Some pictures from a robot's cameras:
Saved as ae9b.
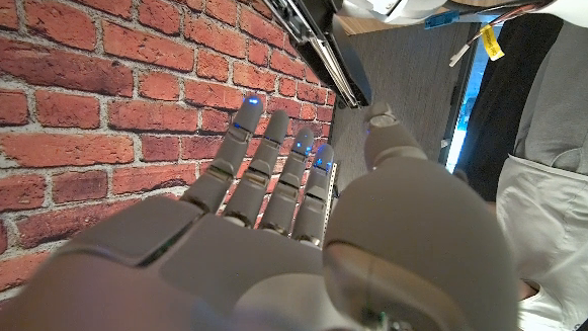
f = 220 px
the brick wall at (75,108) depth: 0.420 m.
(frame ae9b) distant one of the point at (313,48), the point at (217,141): The point at (217,141).
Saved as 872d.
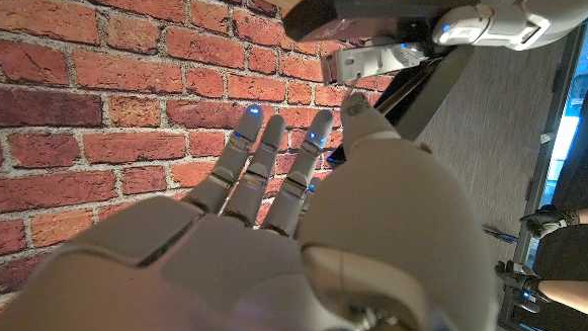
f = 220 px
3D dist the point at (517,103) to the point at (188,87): 1.879 m.
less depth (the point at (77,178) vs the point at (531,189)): The point at (77,178).
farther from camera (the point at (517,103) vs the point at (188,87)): The point at (517,103).
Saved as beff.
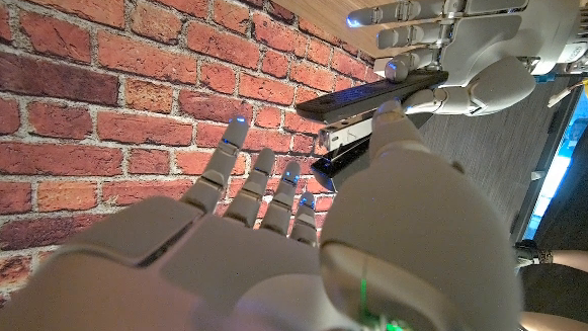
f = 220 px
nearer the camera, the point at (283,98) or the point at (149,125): The point at (149,125).
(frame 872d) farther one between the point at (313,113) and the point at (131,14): The point at (313,113).
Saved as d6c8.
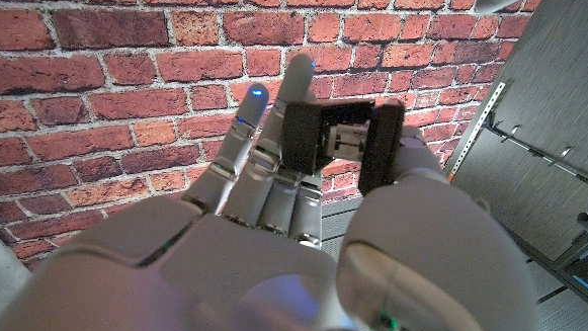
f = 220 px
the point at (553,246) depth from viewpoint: 1.444 m.
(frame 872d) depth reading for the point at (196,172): 0.552 m.
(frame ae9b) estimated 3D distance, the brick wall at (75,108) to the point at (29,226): 0.212 m.
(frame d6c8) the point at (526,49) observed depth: 1.513 m.
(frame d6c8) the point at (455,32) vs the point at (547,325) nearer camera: The point at (455,32).
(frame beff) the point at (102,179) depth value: 0.470 m.
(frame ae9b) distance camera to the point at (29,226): 0.397 m.
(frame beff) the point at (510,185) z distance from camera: 1.490 m.
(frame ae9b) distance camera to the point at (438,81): 1.529 m.
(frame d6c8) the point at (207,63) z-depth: 0.515 m.
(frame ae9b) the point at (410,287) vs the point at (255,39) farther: The point at (255,39).
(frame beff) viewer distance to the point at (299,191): 0.793 m.
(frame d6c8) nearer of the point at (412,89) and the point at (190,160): The point at (190,160).
